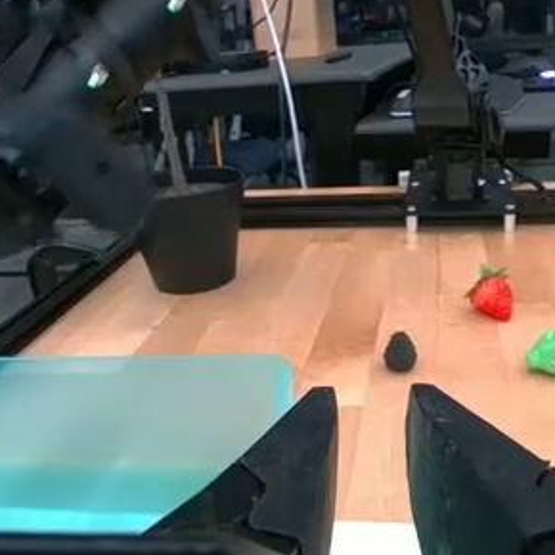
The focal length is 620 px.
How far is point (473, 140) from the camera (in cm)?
67.3
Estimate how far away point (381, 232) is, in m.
0.716
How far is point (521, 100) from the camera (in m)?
1.132
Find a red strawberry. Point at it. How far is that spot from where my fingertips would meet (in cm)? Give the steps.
Where the fingertips would meet: at (375, 415), depth ≈ 11.0 cm
Red strawberry: at (492, 299), depth ≈ 49.5 cm
Forward = object depth − fingertip depth = 49.5 − 11.0 = 38.5 cm
Right of the fingertips ≈ 13.0 cm
Down from the fingertips ≈ -2.5 cm
Total distance = √(forward² + right² + down²) = √(38.5² + 13.0² + (-2.5)²) = 40.7 cm
